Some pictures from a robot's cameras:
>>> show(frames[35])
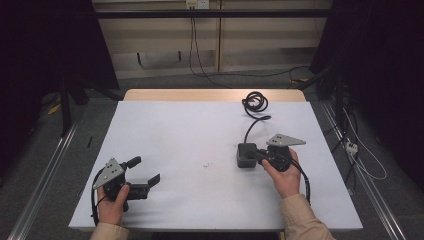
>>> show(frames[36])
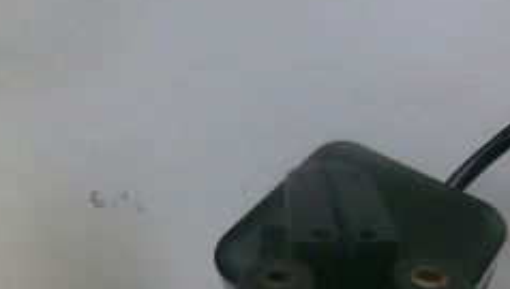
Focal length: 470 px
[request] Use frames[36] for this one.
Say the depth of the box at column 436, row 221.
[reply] 11.5 centimeters or so.
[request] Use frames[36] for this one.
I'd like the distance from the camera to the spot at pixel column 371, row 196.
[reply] 9.2 centimeters from the camera.
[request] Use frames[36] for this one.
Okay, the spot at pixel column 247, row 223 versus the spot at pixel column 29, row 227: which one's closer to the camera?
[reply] That's the spot at pixel column 247, row 223.
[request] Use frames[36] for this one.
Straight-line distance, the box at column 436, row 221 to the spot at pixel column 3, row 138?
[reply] They're about 25.0 centimeters apart.
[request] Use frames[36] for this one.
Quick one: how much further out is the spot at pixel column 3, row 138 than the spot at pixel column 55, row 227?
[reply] The spot at pixel column 3, row 138 is farther by 5.8 centimeters.
